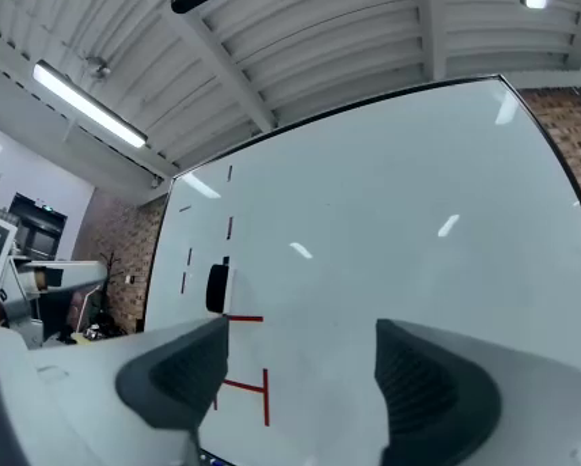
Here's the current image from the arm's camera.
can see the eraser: Yes
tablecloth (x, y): Not visible
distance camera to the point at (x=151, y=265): 67.7 cm
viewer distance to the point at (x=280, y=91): 159.3 cm
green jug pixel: Not visible
